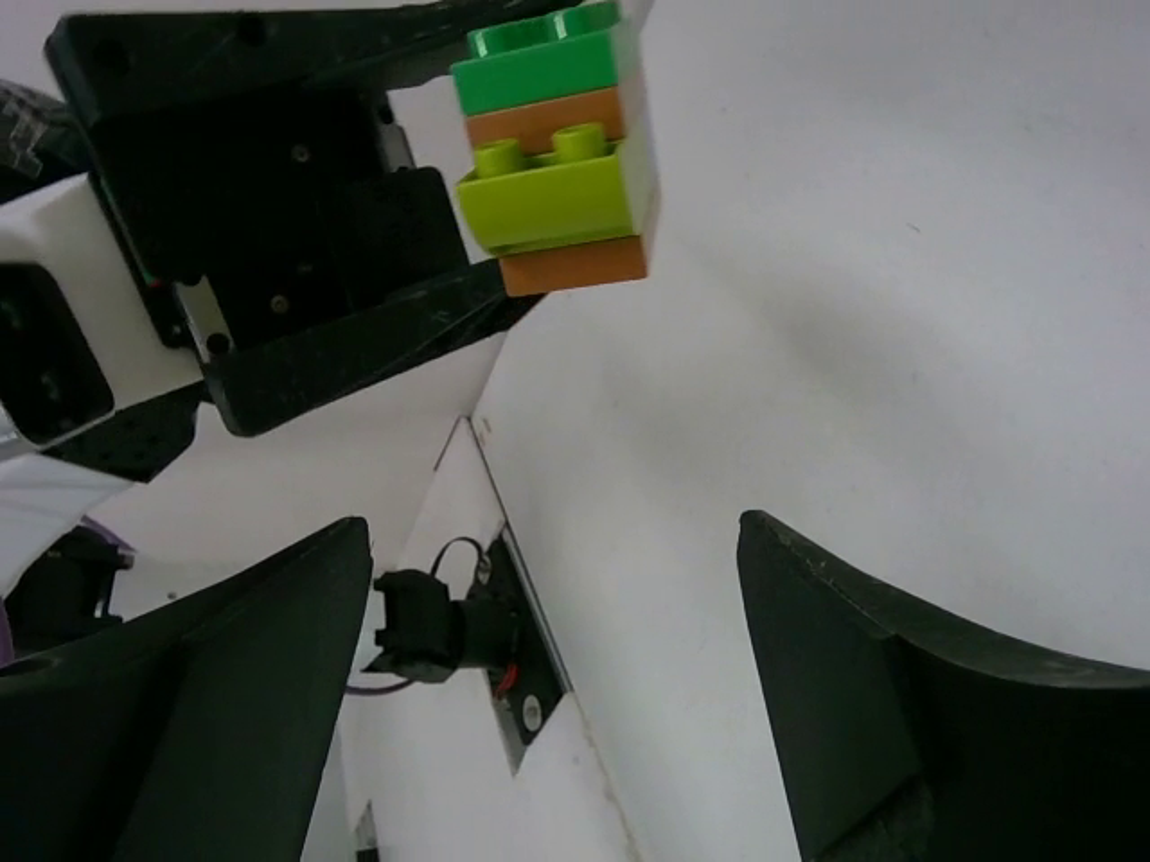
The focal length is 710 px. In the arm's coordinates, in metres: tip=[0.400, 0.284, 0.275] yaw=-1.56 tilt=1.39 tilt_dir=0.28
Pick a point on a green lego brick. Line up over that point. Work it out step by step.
Green lego brick: pixel (588, 189)
Going straight down, the gripper lands at: (1097, 605)
Error right in the image ≈ 0.037 m, after correcting for the viewing angle (in raw pixels, the point is left of the landing spot)
Error up in the image ≈ 0.056 m
Image right, in the arm's axes = (cos(yaw), sin(yaw)) = (cos(-1.56), sin(-1.56)) = (0.011, -1.000)
Image up, in the arm's axes = (-sin(yaw), cos(yaw)) = (1.000, 0.011)
Move = error right × image right + error up × image up = 0.037 × (0.011, -1.000) + 0.056 × (1.000, 0.011) = (0.056, -0.036) m
Target = tip + move = (0.400, 0.284) + (0.056, -0.036) = (0.456, 0.248) m
Distance to move = √(0.056² + (-0.036)²) = 0.067 m
Lined up to begin with (within 0.02 m)? 0.067 ≥ 0.02, so no
